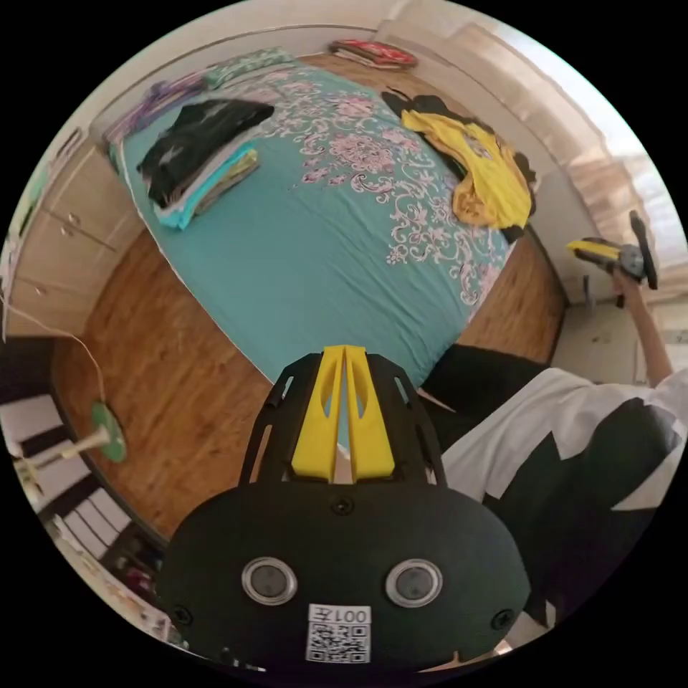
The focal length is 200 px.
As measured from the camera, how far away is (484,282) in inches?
23.17

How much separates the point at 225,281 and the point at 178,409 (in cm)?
109.6

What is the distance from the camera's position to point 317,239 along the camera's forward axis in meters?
0.502

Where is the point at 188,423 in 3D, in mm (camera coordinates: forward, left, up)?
(1009, 1041, -474)

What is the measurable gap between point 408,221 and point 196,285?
0.663 m

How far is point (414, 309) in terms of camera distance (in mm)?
543

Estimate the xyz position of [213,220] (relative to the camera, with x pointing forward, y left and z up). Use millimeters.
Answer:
(447, 405, 389)

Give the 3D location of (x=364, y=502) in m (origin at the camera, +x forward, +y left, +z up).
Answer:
(0.047, -0.004, -0.043)

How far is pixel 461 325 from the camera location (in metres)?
0.565

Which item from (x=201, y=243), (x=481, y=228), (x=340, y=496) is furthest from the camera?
(x=481, y=228)

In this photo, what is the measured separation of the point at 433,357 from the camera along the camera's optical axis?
1.817 feet

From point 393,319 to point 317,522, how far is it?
526mm

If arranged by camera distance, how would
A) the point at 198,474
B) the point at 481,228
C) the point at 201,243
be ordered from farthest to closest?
the point at 198,474
the point at 481,228
the point at 201,243

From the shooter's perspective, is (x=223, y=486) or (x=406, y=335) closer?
(x=406, y=335)

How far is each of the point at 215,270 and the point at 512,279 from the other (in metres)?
2.196

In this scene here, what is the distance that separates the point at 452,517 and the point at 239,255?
0.618 metres

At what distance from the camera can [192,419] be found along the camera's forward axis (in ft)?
3.331

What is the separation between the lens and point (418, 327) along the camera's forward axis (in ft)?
1.784

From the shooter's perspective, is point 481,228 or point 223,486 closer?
point 481,228

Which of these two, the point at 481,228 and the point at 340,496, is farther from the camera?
the point at 481,228

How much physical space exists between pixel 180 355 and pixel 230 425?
0.532 meters

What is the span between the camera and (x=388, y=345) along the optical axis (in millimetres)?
532

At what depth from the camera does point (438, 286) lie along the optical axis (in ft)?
1.824
